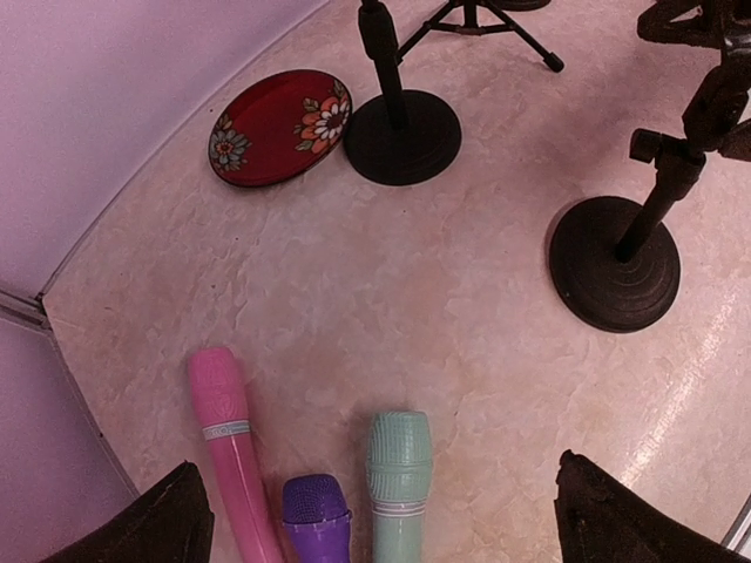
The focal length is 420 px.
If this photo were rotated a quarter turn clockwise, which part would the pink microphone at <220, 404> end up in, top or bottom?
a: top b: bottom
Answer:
a
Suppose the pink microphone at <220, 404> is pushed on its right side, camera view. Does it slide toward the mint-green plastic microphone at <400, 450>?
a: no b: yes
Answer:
a
